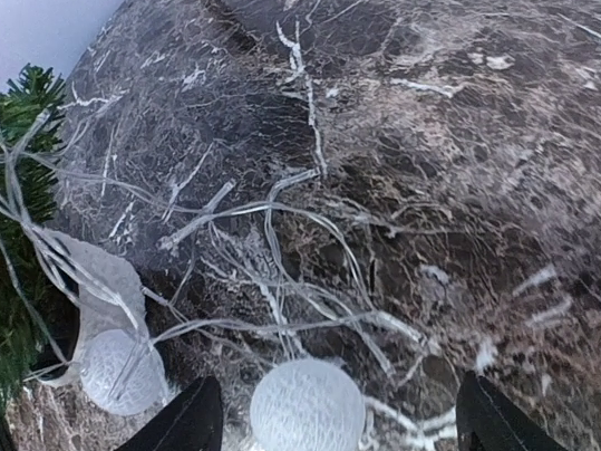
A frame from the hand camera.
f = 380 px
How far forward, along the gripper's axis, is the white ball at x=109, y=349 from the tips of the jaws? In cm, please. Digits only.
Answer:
7.3
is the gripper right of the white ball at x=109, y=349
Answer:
yes
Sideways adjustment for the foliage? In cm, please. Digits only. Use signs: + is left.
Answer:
16.8
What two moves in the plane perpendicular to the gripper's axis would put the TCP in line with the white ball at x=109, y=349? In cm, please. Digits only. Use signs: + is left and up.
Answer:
(14.0, -7.5)
